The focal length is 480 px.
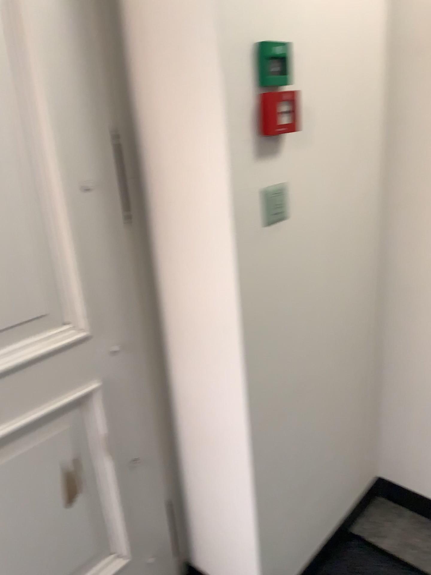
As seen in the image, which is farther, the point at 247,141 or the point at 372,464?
the point at 372,464

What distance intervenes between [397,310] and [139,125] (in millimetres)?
1061

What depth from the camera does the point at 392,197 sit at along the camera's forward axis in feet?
5.03

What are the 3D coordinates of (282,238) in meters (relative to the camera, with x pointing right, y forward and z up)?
(0.16, 1.13, 0.10)

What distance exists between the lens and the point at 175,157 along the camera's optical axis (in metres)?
1.12

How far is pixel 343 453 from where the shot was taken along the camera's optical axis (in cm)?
157

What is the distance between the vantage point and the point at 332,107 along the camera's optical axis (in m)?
1.19

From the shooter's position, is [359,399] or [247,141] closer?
[247,141]

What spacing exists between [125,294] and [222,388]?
0.37 metres

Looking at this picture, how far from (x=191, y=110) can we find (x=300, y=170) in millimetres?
296

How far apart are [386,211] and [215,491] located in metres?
1.03

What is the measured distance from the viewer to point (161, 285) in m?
1.24

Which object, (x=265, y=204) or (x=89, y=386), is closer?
(x=265, y=204)

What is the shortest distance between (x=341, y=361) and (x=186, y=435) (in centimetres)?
52

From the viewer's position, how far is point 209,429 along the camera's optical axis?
4.55 ft

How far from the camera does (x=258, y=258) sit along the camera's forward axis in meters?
1.09

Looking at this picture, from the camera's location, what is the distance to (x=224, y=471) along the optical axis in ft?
4.57

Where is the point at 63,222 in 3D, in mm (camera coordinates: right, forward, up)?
(-337, 1062, 131)

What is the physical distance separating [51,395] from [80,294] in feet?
0.78

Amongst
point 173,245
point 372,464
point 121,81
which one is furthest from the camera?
point 372,464

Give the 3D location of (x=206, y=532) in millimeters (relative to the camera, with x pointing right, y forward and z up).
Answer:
(-26, 1562, -820)

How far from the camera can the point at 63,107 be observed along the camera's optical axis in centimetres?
100

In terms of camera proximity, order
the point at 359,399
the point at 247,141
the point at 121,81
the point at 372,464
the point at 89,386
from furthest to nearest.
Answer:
the point at 372,464 > the point at 359,399 > the point at 89,386 > the point at 121,81 > the point at 247,141
